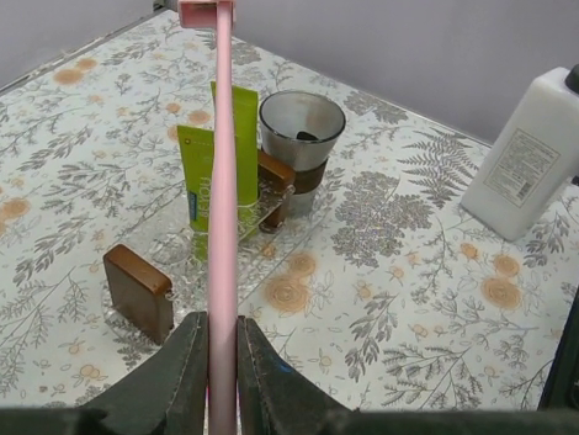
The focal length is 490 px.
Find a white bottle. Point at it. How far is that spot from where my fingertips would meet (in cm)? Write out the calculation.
Where the fingertips would meet: at (222, 326), depth ≈ 14.9 cm
White bottle: at (566, 112), depth ≈ 42.2 cm
Forward = object depth - fingertip depth = 42.2 - 14.9 = 27.3 cm
Right of the fingertips ≈ 30.1 cm
Down from the fingertips ≈ -15.5 cm
Distance = √(forward² + right² + down²) = √(27.3² + 30.1² + (-15.5)²) = 43.5 cm
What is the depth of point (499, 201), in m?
0.513
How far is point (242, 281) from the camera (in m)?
0.471
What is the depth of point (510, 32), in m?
0.593
